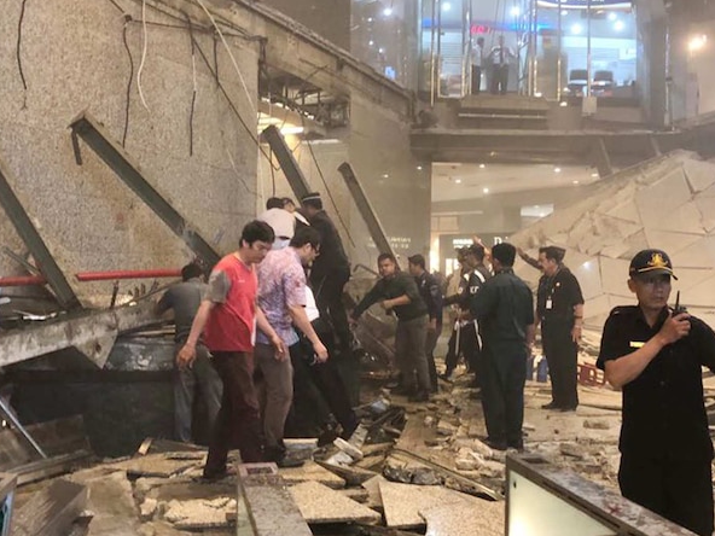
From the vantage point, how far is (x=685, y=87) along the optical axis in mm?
18768

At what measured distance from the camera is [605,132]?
1712 cm

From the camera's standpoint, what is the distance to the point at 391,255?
8.99 m

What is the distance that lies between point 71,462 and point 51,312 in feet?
3.95

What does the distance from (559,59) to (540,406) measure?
1217 centimetres

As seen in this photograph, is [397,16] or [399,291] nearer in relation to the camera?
[399,291]

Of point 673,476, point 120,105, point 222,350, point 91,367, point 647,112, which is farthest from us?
point 647,112

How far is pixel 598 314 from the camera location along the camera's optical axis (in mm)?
14056

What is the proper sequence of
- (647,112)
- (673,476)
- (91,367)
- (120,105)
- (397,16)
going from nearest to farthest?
(673,476) < (91,367) < (120,105) < (397,16) < (647,112)

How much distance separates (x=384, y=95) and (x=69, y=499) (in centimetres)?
1125

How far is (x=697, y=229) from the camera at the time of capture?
14.6 metres

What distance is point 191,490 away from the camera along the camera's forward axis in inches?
188

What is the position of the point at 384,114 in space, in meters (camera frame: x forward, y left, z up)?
(13.71, -0.53, 3.01)

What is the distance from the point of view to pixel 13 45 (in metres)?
5.94

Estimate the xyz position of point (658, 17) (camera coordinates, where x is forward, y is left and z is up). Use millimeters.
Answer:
(19063, -8163, 6788)

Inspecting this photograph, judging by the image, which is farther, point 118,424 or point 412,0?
point 412,0

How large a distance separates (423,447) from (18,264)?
153 inches

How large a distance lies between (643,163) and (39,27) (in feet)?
46.2

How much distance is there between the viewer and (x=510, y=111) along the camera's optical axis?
16529 millimetres

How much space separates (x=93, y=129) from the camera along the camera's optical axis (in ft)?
20.4

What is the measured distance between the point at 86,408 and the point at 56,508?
92.6 inches

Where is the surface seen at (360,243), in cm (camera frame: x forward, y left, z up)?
(1216, -5, 43)

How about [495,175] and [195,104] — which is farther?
[495,175]
